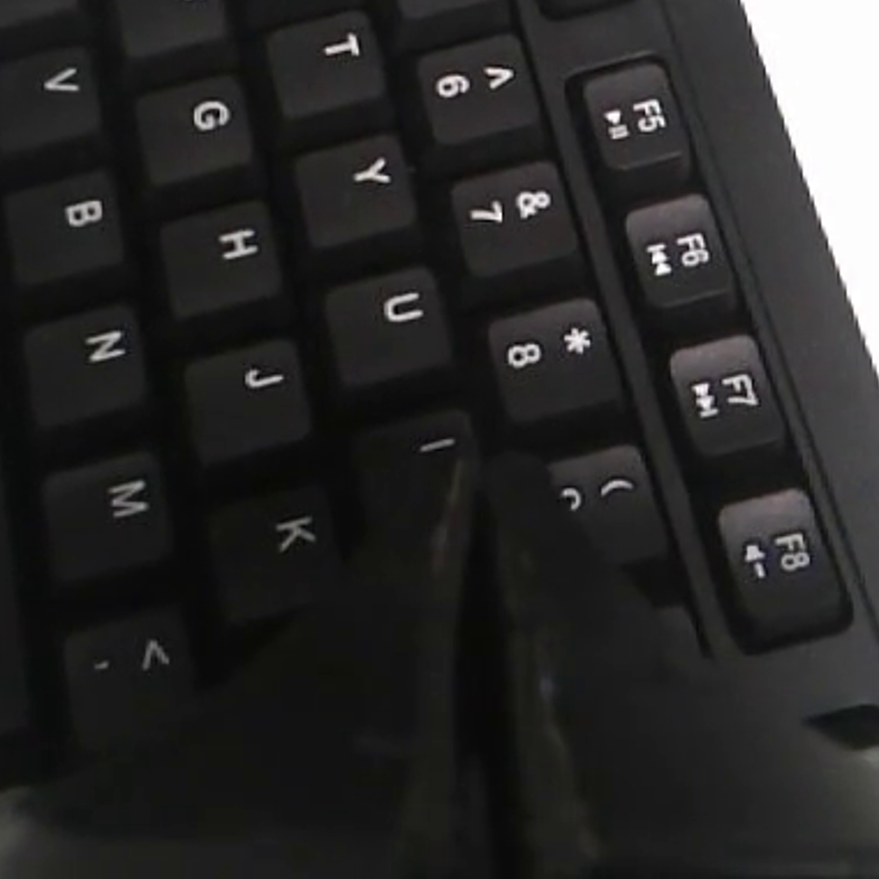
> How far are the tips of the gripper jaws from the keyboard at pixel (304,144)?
6.5 centimetres.
